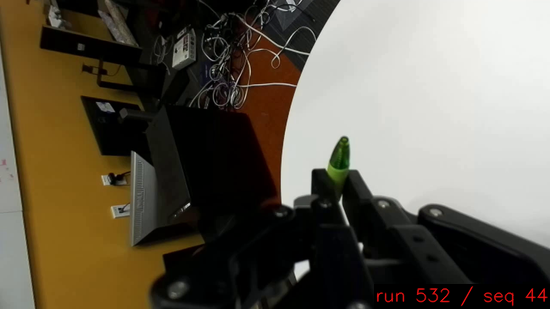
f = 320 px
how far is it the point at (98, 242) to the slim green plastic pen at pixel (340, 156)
1.69 m.
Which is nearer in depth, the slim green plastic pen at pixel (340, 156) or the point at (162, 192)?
The slim green plastic pen at pixel (340, 156).
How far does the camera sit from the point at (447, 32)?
0.28 m.
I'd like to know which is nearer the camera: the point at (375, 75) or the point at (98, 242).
The point at (375, 75).
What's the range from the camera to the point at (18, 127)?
1.73 m.
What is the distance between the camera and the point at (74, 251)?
1.44 m.
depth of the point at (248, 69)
1.63 m.
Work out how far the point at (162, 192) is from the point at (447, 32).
1.31 m.
